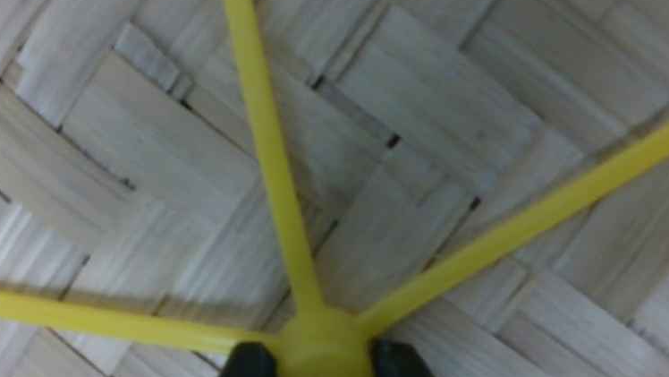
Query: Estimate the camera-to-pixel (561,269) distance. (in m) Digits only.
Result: 0.120
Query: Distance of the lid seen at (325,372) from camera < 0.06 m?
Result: No.
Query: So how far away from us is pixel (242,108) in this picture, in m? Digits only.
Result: 0.127
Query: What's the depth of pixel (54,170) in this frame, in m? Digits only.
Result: 0.129
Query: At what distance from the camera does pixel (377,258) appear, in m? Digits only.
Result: 0.126
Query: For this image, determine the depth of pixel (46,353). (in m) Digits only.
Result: 0.135
